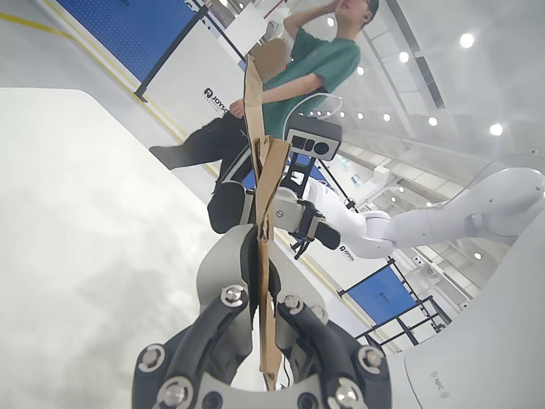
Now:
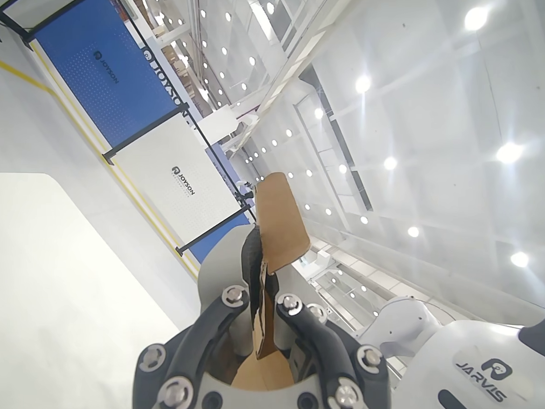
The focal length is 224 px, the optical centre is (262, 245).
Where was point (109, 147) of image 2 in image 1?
[139, 83]
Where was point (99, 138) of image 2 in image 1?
[126, 75]
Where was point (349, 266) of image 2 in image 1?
[413, 180]
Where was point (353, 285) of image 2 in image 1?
[417, 202]
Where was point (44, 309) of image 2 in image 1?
[112, 208]
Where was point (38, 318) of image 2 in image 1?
[109, 215]
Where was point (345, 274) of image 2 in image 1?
[407, 191]
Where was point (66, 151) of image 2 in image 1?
[100, 94]
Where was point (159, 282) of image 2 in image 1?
hidden
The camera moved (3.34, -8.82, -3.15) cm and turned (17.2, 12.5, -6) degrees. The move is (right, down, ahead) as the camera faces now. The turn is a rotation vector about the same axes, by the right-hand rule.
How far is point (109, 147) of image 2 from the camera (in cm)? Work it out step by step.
Match in image 1: (139, 83)
Lens distortion: too large to triangulate
Depth ~ 261.3 cm
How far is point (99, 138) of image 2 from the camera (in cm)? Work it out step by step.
Match in image 1: (126, 75)
Lens distortion: too large to triangulate
Depth ~ 256.8 cm
